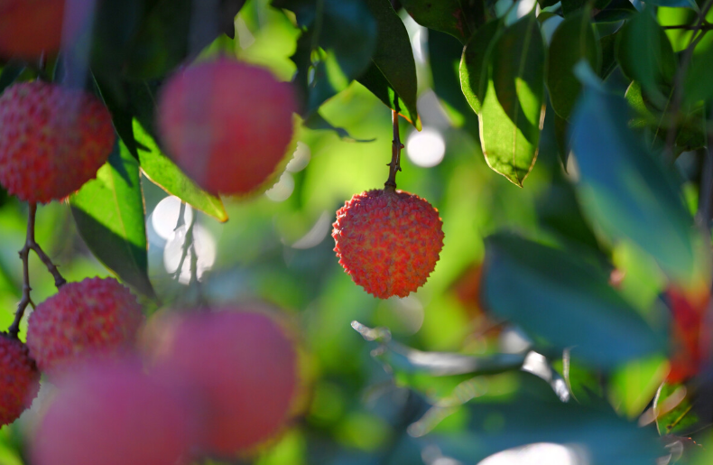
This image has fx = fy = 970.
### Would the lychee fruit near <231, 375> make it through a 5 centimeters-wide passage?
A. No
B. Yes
B.

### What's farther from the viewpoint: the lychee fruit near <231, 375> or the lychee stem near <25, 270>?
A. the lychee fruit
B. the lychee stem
B.

